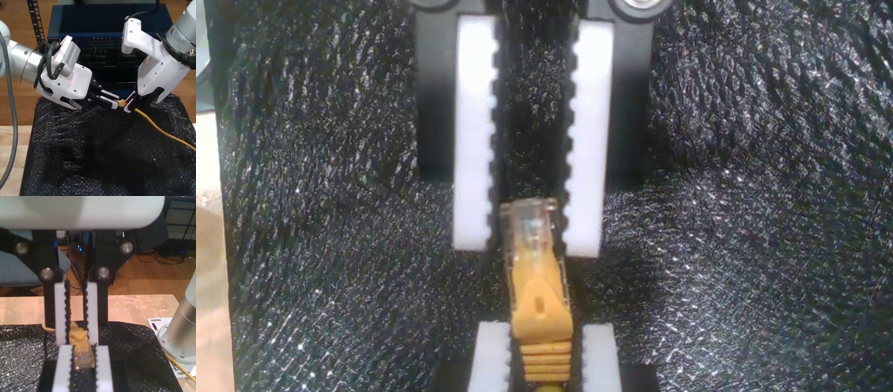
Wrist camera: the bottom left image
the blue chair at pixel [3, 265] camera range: 1222 millimeters
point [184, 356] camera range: 611 millimeters
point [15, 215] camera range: 110 millimeters
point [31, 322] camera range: 646 millimeters
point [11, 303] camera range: 688 millimeters
